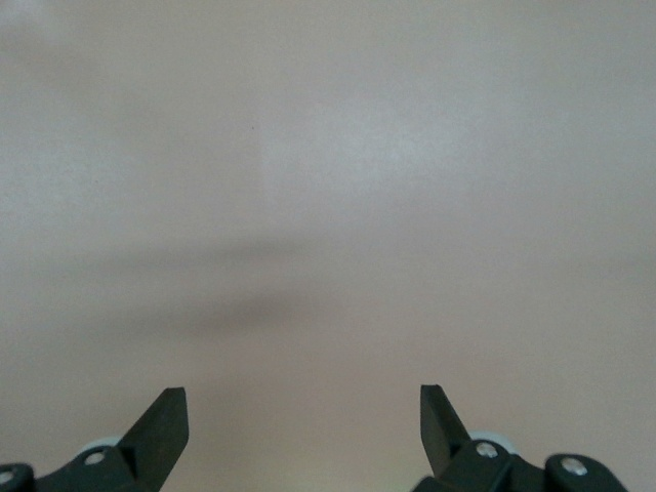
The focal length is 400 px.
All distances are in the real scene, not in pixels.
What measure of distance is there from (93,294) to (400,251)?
489mm

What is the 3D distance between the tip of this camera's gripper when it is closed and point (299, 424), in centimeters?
56.1

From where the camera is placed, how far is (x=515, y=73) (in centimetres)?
58.3

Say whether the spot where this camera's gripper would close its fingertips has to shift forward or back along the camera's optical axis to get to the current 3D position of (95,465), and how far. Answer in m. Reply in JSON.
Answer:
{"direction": "back", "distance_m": 0.063}

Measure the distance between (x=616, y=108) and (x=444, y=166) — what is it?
27.3 centimetres

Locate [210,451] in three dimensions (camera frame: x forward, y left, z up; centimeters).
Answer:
(67.1, 20.5, -34.8)

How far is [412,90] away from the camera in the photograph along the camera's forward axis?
58.5 cm

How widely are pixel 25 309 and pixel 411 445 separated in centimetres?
67.3

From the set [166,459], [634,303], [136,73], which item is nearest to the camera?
[166,459]

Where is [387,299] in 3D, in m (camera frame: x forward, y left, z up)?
(0.636, -0.092, -0.084)

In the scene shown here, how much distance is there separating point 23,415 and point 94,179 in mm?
413

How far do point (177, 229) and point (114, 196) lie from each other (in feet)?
0.350

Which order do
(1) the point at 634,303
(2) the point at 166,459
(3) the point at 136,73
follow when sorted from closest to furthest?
(2) the point at 166,459 → (3) the point at 136,73 → (1) the point at 634,303

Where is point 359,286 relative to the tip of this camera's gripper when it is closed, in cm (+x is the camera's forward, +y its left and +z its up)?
(46.8, -5.6, -0.2)

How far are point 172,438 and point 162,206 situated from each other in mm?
522

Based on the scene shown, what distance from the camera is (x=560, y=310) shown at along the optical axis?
0.645m

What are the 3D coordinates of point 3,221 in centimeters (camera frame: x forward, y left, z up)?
(60.2, 50.2, 3.9)

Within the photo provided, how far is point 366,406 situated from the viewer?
666mm

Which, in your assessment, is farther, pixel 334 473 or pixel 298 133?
pixel 334 473

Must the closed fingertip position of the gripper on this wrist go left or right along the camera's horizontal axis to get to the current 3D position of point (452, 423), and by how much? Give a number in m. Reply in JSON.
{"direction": "right", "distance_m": 0.047}

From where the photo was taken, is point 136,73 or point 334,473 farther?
point 334,473

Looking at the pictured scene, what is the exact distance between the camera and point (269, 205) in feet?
1.995

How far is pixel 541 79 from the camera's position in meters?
0.585

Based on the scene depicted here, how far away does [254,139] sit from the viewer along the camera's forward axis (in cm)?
59.2

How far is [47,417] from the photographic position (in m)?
0.653

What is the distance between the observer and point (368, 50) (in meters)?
0.574

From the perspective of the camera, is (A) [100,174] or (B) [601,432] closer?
(A) [100,174]
